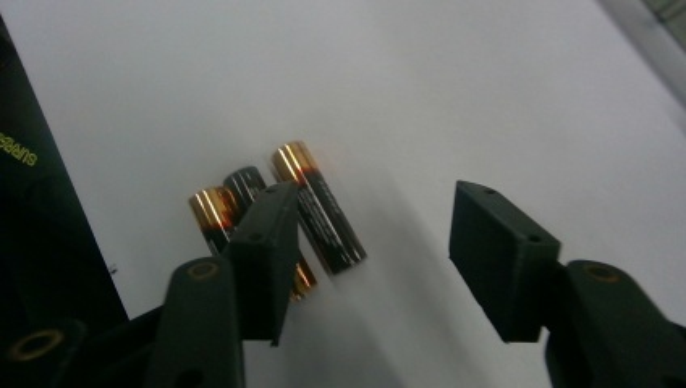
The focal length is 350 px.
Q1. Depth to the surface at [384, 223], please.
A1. Its depth is about 134 millimeters.

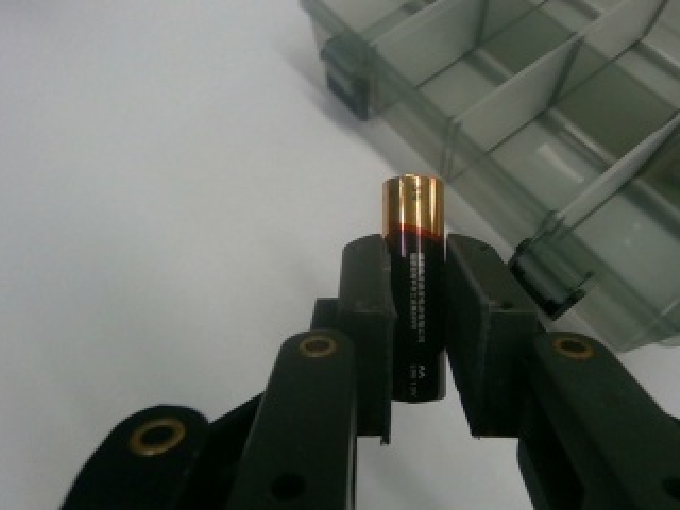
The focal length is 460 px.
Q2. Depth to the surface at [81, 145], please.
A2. Its depth is about 231 millimeters.

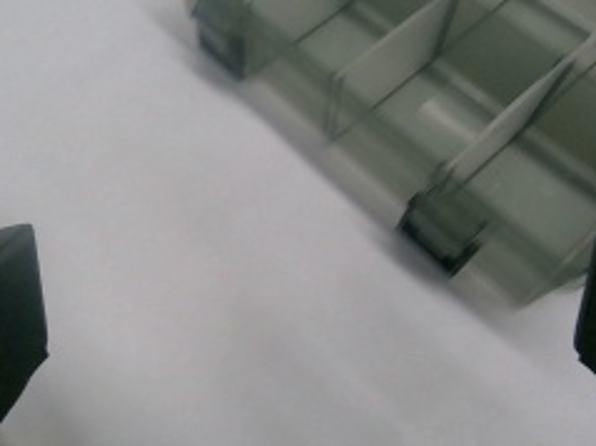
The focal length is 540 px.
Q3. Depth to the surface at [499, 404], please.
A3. Its depth is about 185 millimeters.

